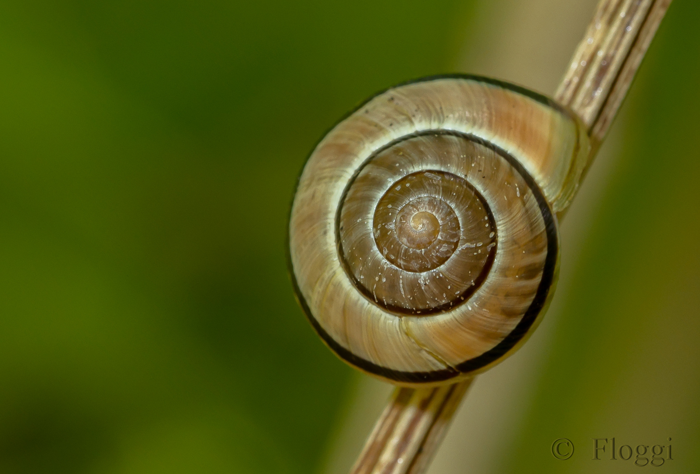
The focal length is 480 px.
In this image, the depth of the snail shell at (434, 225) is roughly 2.7 cm.
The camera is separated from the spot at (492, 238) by 2.7 cm.
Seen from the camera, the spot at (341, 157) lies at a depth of 3.0 cm.
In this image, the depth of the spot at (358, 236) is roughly 2.9 cm.
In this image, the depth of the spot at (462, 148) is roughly 2.8 cm.
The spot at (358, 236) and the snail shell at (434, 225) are 0.4 cm apart.
